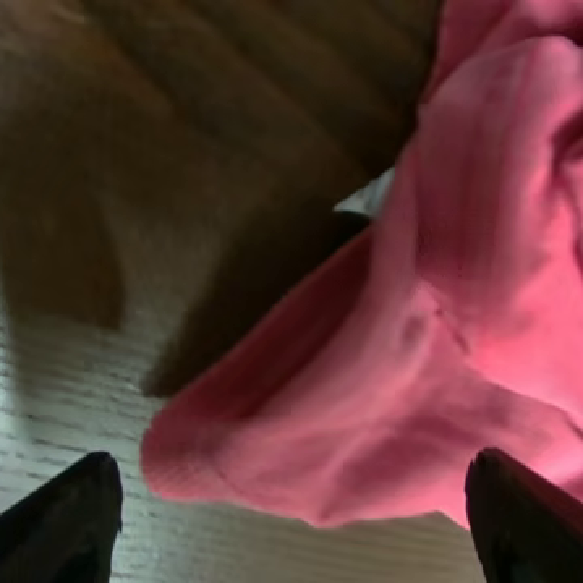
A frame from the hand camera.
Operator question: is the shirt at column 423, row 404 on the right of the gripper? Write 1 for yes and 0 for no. 1
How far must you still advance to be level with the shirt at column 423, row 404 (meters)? ~0.04 meters
